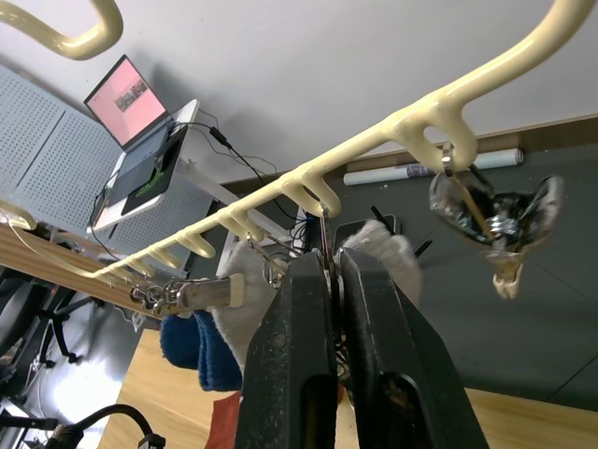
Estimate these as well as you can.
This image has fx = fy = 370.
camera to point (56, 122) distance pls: Looking through the camera, point (56, 122) is about 152.7 cm away.
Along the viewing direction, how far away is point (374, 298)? Looking through the camera, point (374, 298) is about 7.3 cm away.
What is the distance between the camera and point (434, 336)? The scene depth at point (434, 336) is 6.8 cm.
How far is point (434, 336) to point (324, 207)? Between point (434, 336) and point (324, 207), the distance is 5.6 cm.
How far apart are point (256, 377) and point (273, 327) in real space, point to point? distance from point (256, 377) to point (273, 327) is roughly 1.0 cm
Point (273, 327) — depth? Seen from the camera, point (273, 327) lies at a depth of 7.0 cm.
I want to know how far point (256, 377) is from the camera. Point (256, 377) appears at a camera distance of 6.3 cm.
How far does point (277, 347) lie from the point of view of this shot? From the look of it, point (277, 347) is 6.5 cm from the camera.
